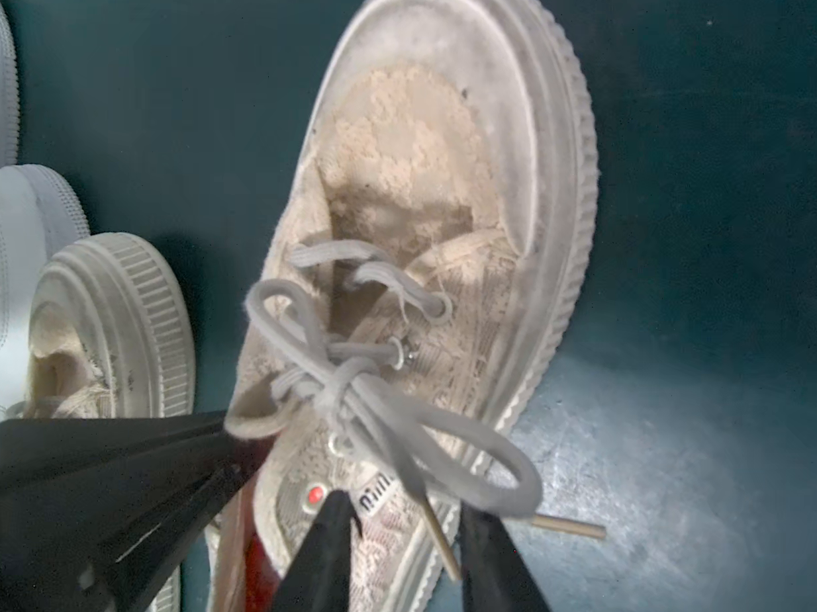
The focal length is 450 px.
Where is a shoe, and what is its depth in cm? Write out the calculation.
Position in the image: (412, 299)
Endpoints: (255, 286), (556, 346)
Apparent size = sqrt((556 - 255)**2 + (346 - 286)**2) = 307 px
Physical size ~ 9.4 cm
Distance from the camera = focal length * physical size / apparent size = 450 * 9.4 / 307 = 13.8 cm
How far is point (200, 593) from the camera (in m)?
0.267
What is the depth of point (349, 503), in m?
0.091
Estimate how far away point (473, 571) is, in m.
0.082
